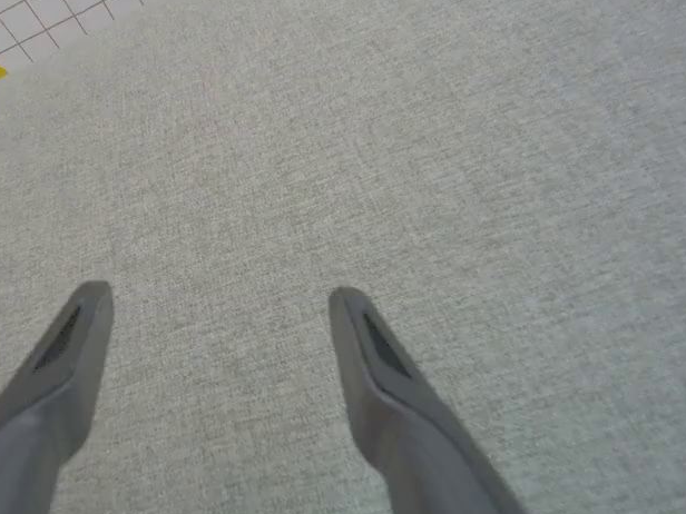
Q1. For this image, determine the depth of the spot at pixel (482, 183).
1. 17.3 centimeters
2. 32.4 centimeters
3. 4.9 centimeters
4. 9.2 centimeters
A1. 1

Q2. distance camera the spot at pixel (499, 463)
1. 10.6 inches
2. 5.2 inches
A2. 2

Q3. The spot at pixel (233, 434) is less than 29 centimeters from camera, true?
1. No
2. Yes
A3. 2

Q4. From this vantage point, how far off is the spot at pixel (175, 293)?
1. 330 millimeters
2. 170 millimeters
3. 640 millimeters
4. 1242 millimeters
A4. 2

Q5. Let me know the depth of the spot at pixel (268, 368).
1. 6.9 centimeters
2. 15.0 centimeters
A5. 2

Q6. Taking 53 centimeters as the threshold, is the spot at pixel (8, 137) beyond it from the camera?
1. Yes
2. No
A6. 2

